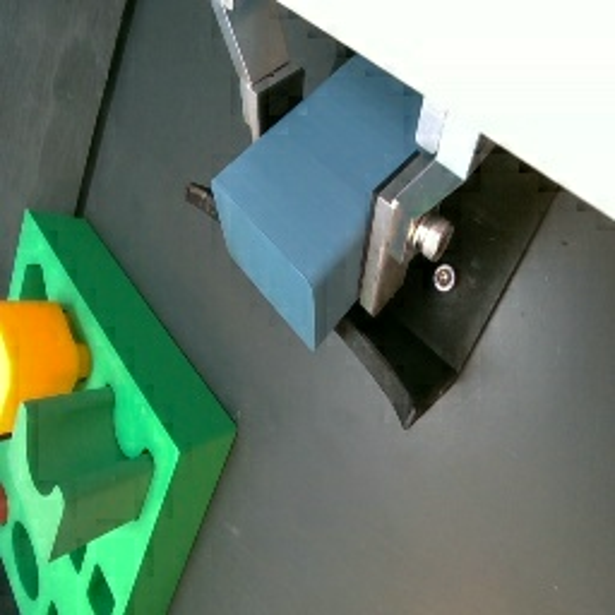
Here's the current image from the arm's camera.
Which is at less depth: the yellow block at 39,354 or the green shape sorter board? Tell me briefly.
The green shape sorter board, by the look of it.
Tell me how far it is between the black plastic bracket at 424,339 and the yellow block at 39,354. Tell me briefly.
That's roughly 226 mm.
